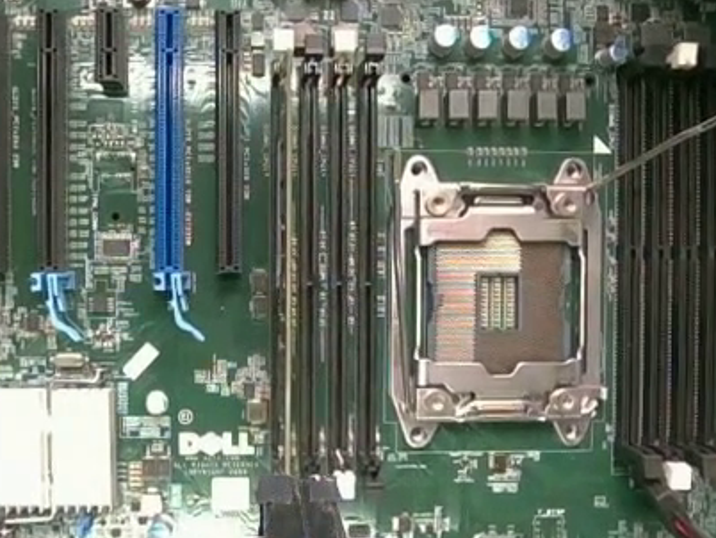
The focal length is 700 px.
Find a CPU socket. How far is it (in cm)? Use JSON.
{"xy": [497, 264], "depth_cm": 24.7}
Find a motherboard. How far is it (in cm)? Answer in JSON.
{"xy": [287, 136], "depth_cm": 24.5}
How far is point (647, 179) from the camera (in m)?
0.249
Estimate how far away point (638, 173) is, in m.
0.246
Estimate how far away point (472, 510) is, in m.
0.251
